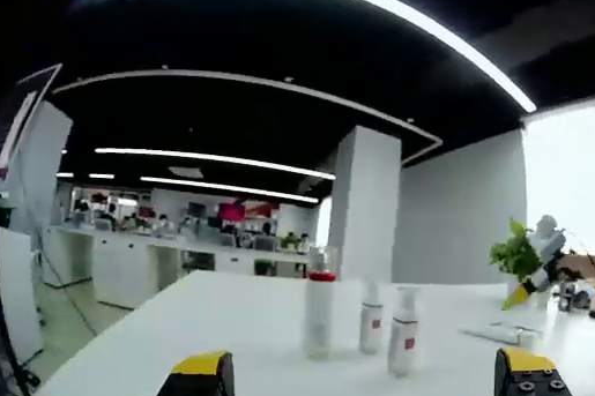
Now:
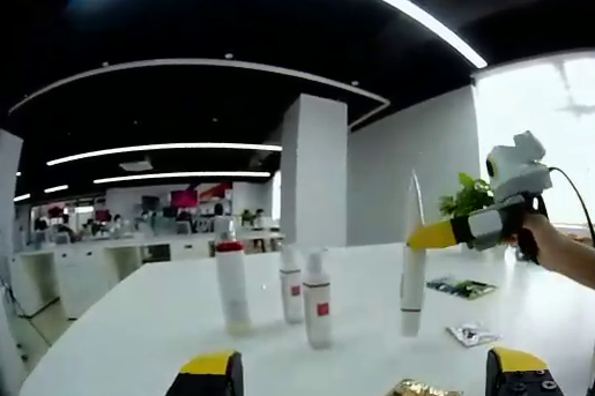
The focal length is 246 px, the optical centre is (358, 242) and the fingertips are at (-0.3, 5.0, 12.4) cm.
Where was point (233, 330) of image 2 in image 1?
[312, 353]
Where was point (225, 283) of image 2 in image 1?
[313, 309]
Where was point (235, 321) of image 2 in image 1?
[315, 344]
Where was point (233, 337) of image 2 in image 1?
[310, 359]
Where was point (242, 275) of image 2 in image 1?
[330, 304]
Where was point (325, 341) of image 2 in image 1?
[406, 370]
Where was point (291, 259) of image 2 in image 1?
[376, 294]
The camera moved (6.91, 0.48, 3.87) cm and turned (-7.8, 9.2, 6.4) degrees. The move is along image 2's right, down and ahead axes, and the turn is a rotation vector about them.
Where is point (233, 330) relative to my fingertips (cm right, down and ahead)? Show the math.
Match in image 1: (312, 353)
Lens distortion: too large to triangulate
Depth ≈ 29.2 cm
Right of the camera ≈ -17.2 cm
Down from the camera ≈ 12.2 cm
Offset = (right, down, depth) - fingertips = (-17.2, 12.2, 29.2) - (-0.3, 5.0, 12.4) = (-16.9, 7.2, 16.8) cm
Between the fingers? no
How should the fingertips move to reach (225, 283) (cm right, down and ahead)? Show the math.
Match in image 1: (313, 309)
Lens distortion: too large to triangulate
Depth ≈ 28.5 cm
Right of the camera ≈ -17.4 cm
Down from the camera ≈ 5.4 cm
Offset = (right, down, depth) - fingertips = (-17.4, 5.4, 28.5) - (-0.3, 5.0, 12.4) = (-17.1, 0.4, 16.1) cm
Between the fingers? no
